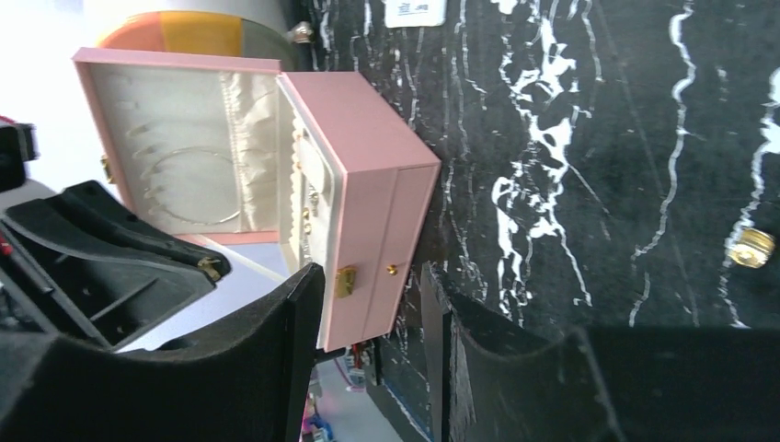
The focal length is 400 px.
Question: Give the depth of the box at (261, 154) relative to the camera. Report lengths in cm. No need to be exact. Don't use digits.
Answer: forty-four centimetres

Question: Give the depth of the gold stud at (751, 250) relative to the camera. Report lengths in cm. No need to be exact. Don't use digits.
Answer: fourteen centimetres

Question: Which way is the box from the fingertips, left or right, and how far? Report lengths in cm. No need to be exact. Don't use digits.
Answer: left thirteen centimetres

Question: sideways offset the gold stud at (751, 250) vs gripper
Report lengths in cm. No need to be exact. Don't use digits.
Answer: right thirteen centimetres

